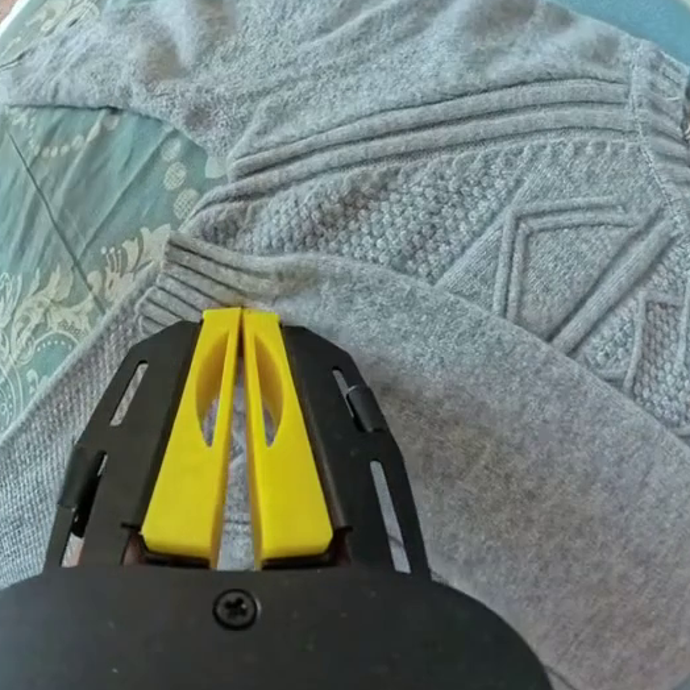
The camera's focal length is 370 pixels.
Query: The spot at (448, 199) vs the spot at (232, 8), which is nearer the lens?
Result: That would be the spot at (448, 199).
Query: What's the distance to the spot at (537, 543) from the camera position?
Result: About 23.1 cm.
Query: Checking: how far is the spot at (474, 92) from my camera right now?
Result: 23.8 cm.
Query: Find the distance between the spot at (498, 136) and the camera.
Result: That's 23.9 cm.
Query: Need depth of the spot at (235, 257) from the camera.
Result: 26.0 cm or so.
